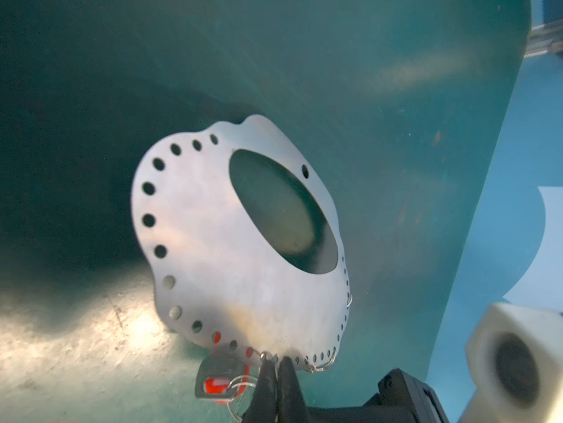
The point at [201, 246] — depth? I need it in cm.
Maybe 10.6 centimetres.

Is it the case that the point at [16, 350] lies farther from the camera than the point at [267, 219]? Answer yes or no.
No

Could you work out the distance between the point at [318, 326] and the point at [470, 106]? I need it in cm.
I'd say 36.5 centimetres.

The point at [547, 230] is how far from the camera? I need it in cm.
The depth is 45.0 centimetres.

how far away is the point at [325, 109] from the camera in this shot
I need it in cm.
Roughly 16.8 centimetres.

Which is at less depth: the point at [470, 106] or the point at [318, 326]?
Pretty sure it's the point at [318, 326].

